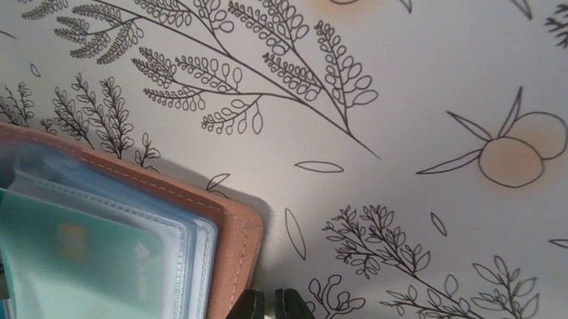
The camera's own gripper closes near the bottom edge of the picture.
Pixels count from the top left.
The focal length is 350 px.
Along the gripper's own axes, the teal card seen at (82, 261) is offset from the fingertips by 5.5 cm left, 0.7 cm up and 0.9 cm forward.
